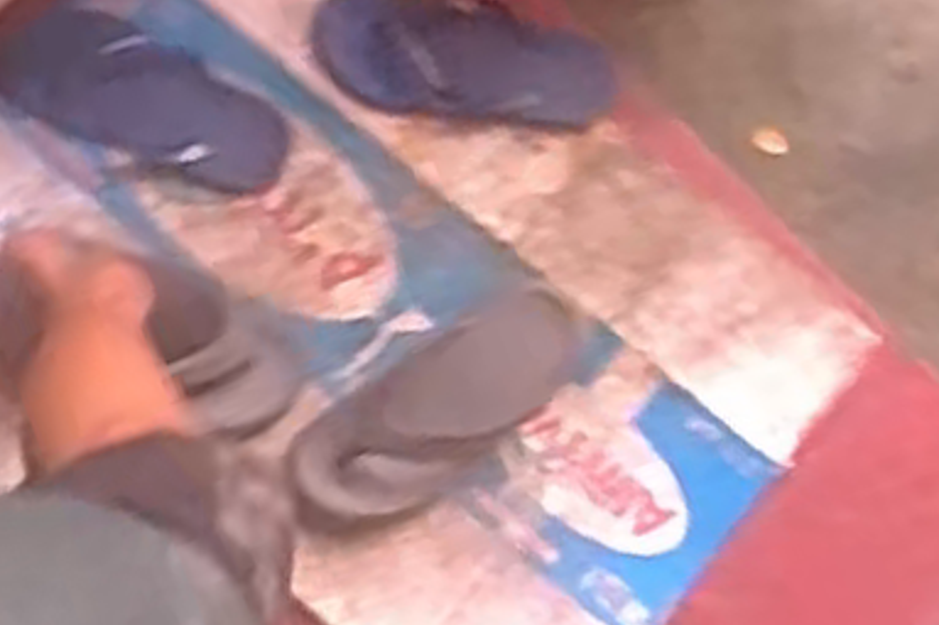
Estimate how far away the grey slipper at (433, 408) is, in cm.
139.2
